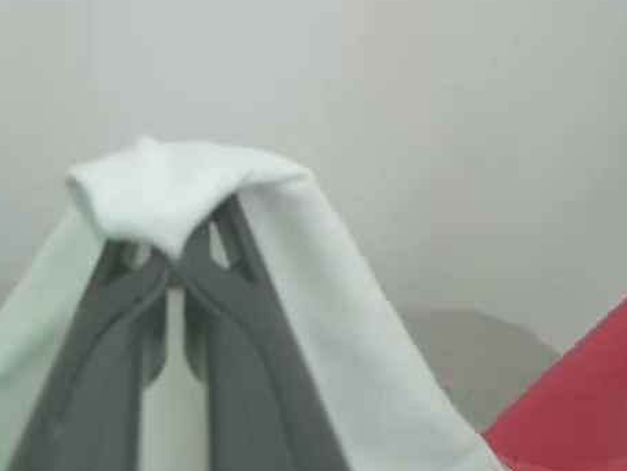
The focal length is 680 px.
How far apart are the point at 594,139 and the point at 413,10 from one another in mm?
415

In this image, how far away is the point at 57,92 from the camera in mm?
543

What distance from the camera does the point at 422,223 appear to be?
894 millimetres

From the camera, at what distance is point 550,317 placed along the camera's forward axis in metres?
1.169

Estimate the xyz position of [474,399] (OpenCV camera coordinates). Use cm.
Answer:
(13.8, 14.4, 65.7)

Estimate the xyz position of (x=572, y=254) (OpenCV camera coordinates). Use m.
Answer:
(0.382, 0.024, 1.118)

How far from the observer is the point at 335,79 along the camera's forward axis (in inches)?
28.02

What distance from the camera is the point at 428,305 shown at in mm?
974

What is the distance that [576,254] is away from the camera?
1.126 m

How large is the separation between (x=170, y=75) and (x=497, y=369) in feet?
1.463

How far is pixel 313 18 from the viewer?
0.659 metres

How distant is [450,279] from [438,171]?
0.593 feet

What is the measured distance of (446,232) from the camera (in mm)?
929

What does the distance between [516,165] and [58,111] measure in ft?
2.043

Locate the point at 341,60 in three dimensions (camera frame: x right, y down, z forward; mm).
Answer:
(29, -182, 704)

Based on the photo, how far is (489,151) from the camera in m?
0.902
